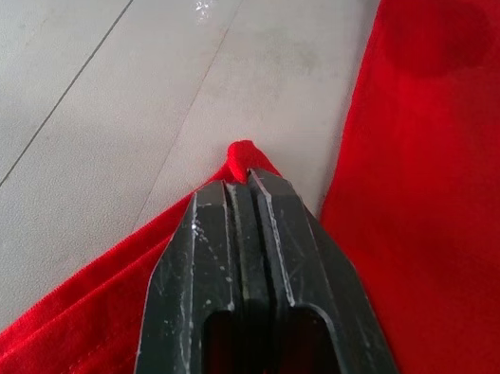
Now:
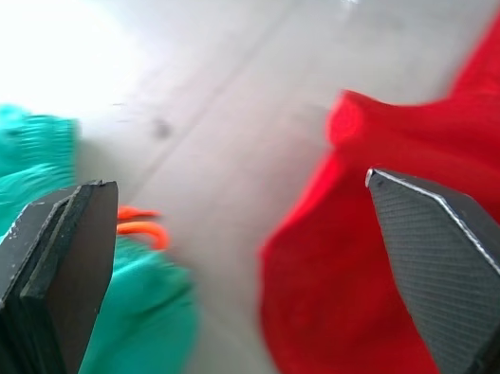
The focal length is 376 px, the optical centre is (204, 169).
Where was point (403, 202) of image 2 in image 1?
on the gripper
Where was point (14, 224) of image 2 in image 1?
on the gripper
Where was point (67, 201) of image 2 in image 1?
on the gripper
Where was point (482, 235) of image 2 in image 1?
on the gripper
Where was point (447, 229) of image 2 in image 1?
on the gripper
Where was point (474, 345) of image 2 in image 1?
on the gripper
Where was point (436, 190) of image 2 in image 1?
on the gripper
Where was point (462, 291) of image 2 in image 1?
on the gripper
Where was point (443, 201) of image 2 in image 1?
on the gripper
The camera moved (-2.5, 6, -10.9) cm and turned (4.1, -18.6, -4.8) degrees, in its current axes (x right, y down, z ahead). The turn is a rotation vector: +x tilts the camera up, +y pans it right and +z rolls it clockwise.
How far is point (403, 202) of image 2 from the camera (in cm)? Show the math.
Match in image 1: it moves with the camera, so can't triangulate
Depth by eye ≈ 8.4 cm
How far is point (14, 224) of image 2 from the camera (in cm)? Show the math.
Match in image 1: it moves with the camera, so can't triangulate
Depth by eye ≈ 7.1 cm
